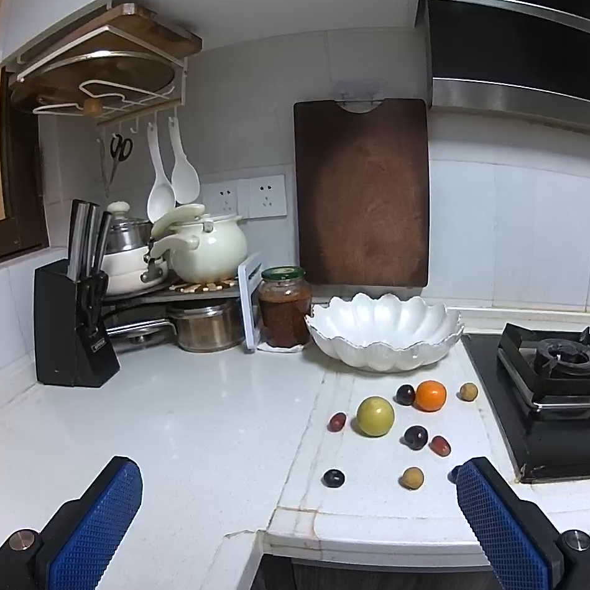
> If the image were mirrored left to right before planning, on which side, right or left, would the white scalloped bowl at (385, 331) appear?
left
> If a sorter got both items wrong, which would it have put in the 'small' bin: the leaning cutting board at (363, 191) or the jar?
the leaning cutting board
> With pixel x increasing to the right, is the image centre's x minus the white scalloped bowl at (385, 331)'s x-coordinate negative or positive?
negative
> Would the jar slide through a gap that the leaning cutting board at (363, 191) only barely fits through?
yes
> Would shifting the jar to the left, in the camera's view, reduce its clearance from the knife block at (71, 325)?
yes
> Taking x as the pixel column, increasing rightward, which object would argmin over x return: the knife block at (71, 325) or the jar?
the knife block
